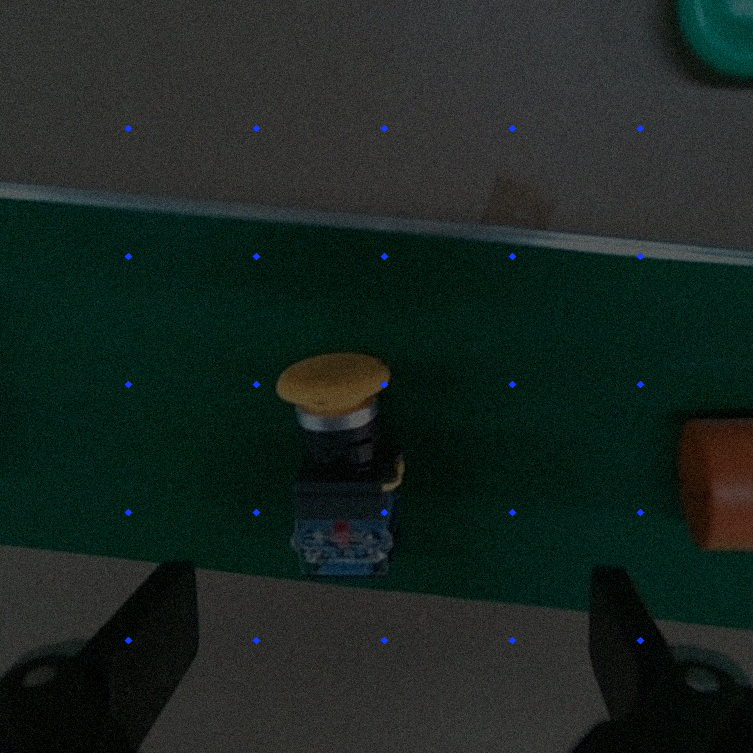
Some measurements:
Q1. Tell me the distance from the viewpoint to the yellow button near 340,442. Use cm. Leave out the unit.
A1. 23.4

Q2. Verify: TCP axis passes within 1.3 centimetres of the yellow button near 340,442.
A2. No

